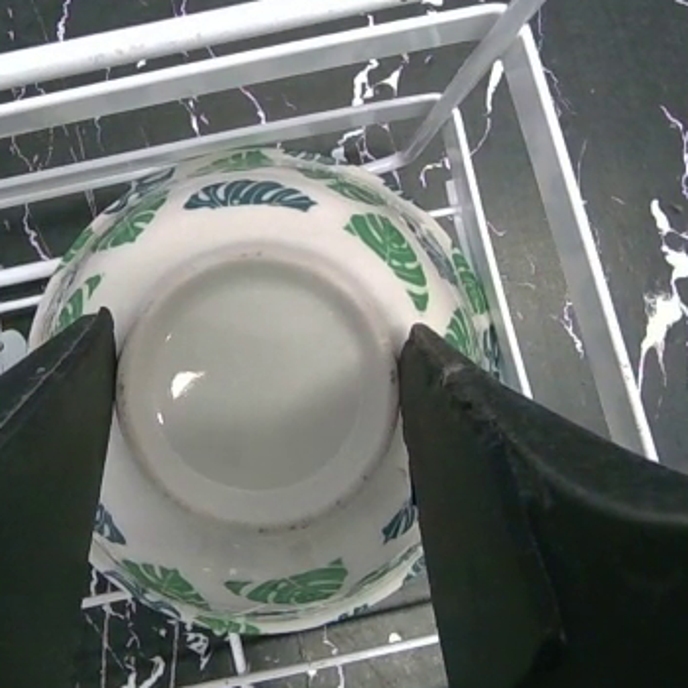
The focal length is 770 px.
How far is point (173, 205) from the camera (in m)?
0.157
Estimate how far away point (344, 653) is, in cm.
23.3
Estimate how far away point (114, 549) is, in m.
0.158
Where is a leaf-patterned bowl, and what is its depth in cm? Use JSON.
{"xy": [266, 278], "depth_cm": 14.8}
